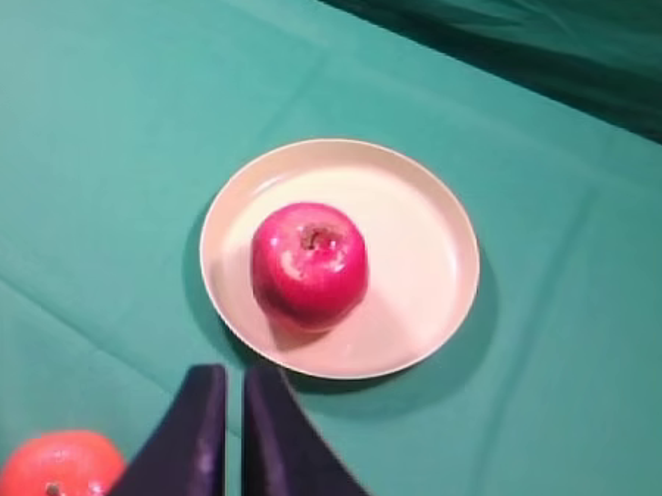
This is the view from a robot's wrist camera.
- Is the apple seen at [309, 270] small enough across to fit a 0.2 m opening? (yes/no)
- yes
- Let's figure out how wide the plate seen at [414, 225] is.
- 0.186 m
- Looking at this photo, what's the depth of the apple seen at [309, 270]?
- 0.424 m
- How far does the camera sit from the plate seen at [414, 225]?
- 0.516 m
